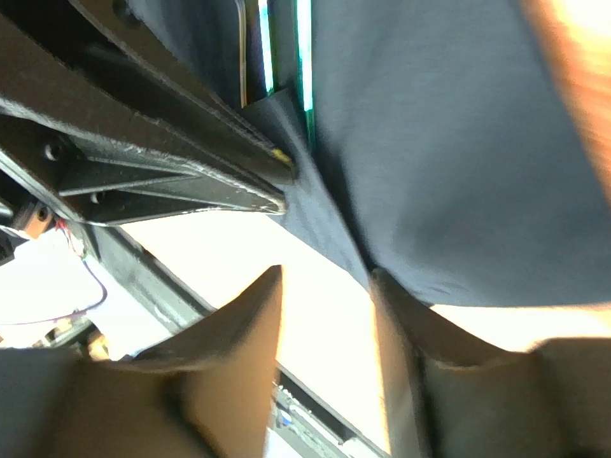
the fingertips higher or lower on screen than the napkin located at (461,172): lower
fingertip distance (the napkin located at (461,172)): 5.9 cm
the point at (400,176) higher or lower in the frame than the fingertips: higher
